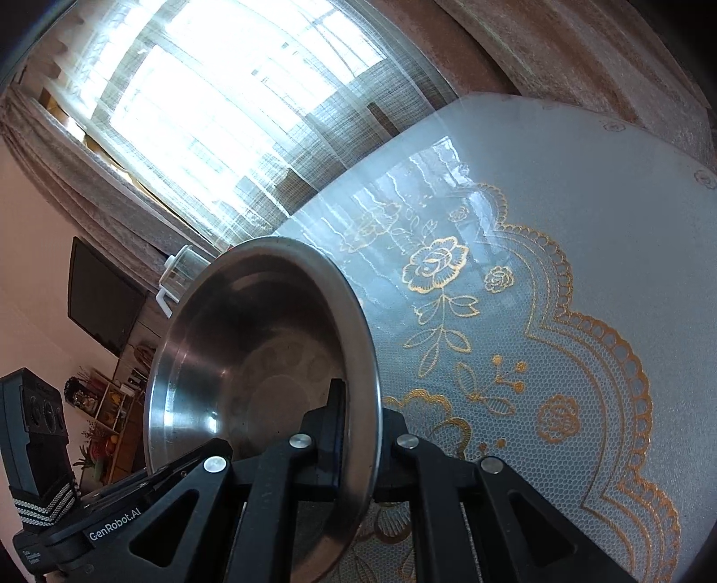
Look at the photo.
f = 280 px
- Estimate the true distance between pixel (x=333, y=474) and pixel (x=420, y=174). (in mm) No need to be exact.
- 345 millimeters
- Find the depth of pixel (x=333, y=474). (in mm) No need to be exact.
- 67 millimeters
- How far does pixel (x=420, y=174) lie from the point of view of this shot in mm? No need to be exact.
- 315 millimeters
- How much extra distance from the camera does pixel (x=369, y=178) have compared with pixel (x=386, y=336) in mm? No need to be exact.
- 248 millimeters
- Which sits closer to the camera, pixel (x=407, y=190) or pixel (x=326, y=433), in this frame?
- pixel (x=326, y=433)
